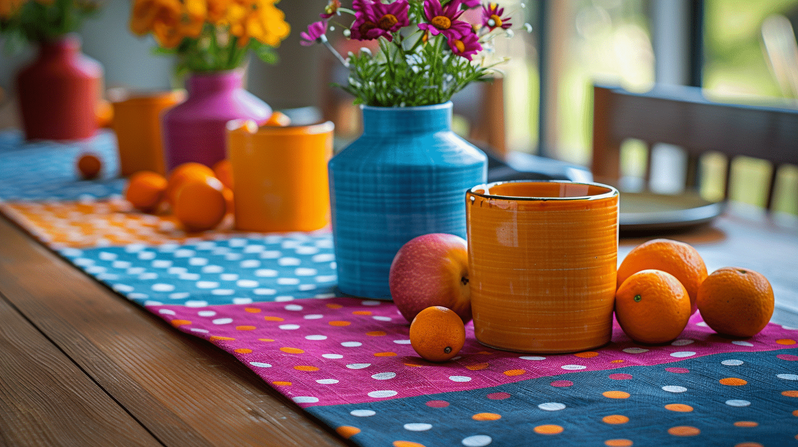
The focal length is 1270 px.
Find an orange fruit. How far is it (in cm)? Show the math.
Position in the image: (668, 263)
Opposite edges: (626, 254), (705, 273)
Span in pixels = √((705 - 626)² + (273 - 254)²) = 81 px
Actual span ≈ 6.1 cm
Distance = focal length × actual span / span in pixels = 1270 × 6.1 / 81 = 95.6 cm
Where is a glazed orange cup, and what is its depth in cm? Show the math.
Position in the image: (542, 264)
Opposite edges: (539, 181), (545, 352)
Span in pixels = √((545 - 539)² + (352 - 181)²) = 171 px
Actual span ≈ 12.0 cm
Distance = focal length × actual span / span in pixels = 1270 × 12.0 / 171 = 89.1 cm
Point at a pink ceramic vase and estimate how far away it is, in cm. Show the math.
Position in the image: (208, 117)
Opposite edges: (165, 160), (243, 78)
Span in pixels = √((243 - 165)² + (160 - 78)²) = 113 px
Actual span ≈ 13.6 cm
Distance = focal length × actual span / span in pixels = 1270 × 13.6 / 113 = 152.8 cm
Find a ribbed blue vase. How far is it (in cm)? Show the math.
Position in the image: (397, 190)
Opposite edges: (341, 291), (449, 102)
Span in pixels = √((449 - 341)² + (291 - 102)²) = 218 px
Actual span ≈ 18.2 cm
Distance = focal length × actual span / span in pixels = 1270 × 18.2 / 218 = 106.0 cm
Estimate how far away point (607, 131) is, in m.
1.59
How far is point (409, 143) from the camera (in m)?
1.06
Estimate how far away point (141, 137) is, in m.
1.72
